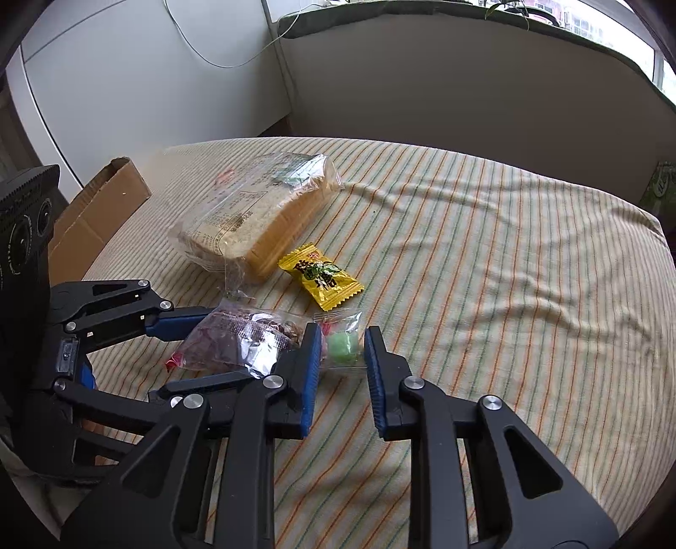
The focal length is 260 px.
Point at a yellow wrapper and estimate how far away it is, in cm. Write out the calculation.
Position in the image: (327, 283)
Edges: (306, 290), (333, 263)
Apparent size = sqrt((333 - 306)^2 + (290 - 263)^2) = 38 px
True size: about 2.3 cm
Distance from the camera = focal length * true size / apparent size = 260 * 2.3 / 38 = 15.7 cm
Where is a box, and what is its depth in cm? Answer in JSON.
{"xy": [121, 199], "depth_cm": 24.4}
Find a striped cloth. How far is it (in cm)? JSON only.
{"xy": [527, 288], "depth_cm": 12.7}
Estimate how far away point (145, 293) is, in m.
0.120
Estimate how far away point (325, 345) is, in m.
0.121
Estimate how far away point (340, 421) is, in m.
0.107
